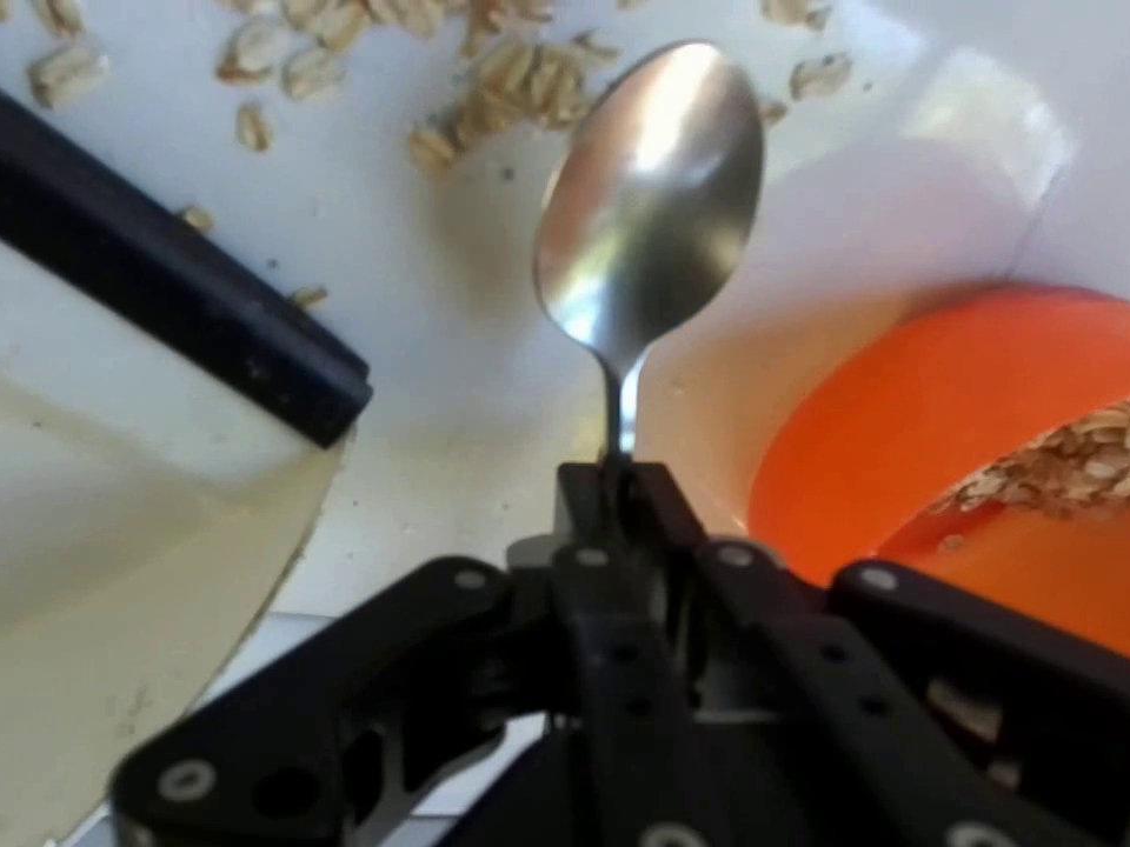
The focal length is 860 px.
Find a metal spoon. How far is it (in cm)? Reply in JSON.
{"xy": [653, 192], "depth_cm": 13.8}
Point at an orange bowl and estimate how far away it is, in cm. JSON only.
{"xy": [989, 372], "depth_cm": 15.9}
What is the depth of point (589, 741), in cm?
8.2
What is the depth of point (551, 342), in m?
0.17
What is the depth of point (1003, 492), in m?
0.22
